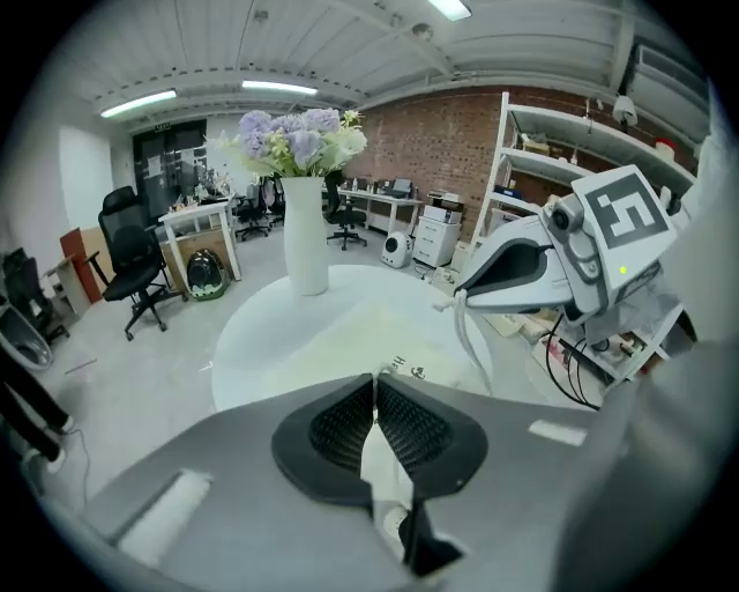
| nearer to lens (pixel column 512, row 333 / pixel column 388, row 182) | Pixel column 512, row 333. |
| pixel column 417, row 131 camera range | 2.1 meters. |
| pixel column 306, row 250 depth value | 0.3 meters. |
